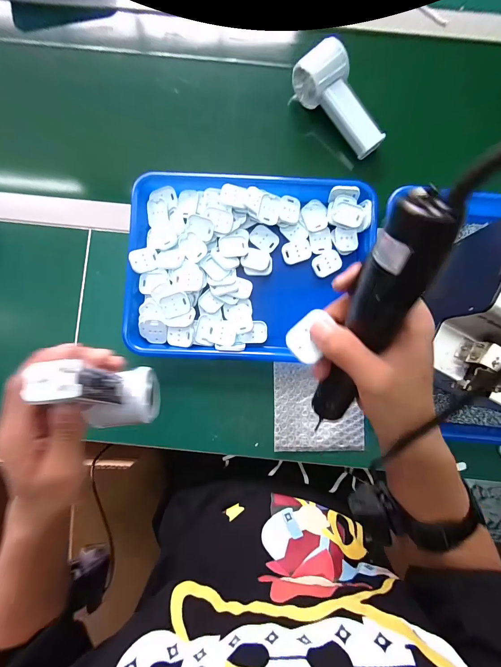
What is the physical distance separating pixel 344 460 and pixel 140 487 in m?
0.326

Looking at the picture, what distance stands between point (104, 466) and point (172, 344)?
193 mm

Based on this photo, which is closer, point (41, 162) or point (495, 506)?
point (495, 506)

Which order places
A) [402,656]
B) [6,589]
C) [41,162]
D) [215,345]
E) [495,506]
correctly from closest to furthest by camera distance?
[402,656] → [6,589] → [215,345] → [495,506] → [41,162]

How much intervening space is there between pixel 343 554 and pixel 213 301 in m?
0.351

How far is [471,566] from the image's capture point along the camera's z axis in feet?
0.944

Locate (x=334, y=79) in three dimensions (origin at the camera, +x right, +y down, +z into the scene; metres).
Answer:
(0.112, -0.340, 0.405)

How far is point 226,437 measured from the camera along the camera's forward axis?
16.84 inches

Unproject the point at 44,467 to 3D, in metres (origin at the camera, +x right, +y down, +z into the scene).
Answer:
(-0.155, 0.101, 0.228)

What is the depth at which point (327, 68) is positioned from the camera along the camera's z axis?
1.298 ft

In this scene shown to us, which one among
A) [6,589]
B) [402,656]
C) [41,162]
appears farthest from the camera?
[41,162]

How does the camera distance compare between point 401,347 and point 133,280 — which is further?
point 133,280

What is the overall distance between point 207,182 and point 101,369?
29.5 centimetres

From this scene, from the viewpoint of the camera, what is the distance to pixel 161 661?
22.3 centimetres

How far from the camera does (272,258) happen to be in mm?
427

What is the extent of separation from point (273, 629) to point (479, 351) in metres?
0.320

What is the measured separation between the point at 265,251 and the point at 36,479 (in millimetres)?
350

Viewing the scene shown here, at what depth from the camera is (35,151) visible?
118.1 cm

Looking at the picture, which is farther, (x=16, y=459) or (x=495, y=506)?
(x=495, y=506)

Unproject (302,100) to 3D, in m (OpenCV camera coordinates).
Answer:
(0.075, -0.341, 0.441)

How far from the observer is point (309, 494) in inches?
16.86

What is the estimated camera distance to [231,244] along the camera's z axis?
1.367ft

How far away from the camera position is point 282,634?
224mm
